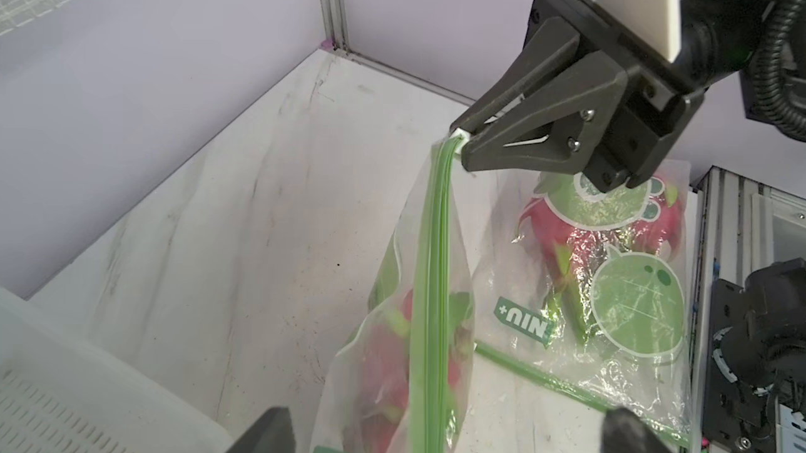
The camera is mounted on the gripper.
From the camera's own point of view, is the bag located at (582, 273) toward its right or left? right
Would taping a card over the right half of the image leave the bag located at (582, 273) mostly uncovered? no
